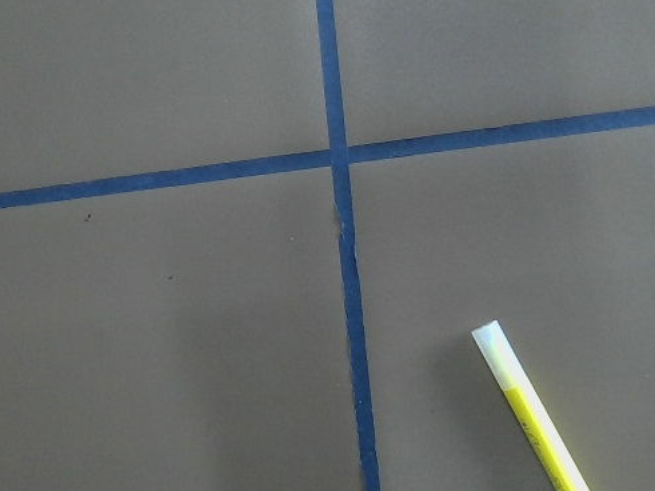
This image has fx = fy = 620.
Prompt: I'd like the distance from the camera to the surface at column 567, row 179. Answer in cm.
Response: The surface at column 567, row 179 sits about 34 cm away.

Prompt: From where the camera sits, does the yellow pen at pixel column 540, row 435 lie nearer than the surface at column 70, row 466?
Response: Yes.

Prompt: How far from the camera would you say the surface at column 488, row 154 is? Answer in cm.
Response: Maybe 35 cm.

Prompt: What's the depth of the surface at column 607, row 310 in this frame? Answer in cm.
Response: The depth is 33 cm.

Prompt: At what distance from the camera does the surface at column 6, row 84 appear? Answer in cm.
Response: Roughly 40 cm from the viewpoint.

